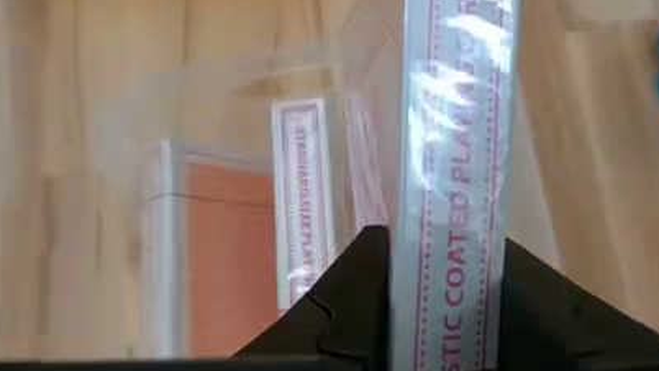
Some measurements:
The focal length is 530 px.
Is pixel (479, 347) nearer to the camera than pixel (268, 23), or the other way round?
Pixel (479, 347).
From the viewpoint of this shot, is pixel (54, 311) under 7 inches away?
No.
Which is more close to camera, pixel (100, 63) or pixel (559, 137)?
Pixel (559, 137).
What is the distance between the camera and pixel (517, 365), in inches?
About 3.0 inches.
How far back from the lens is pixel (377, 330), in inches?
About 2.8 inches.
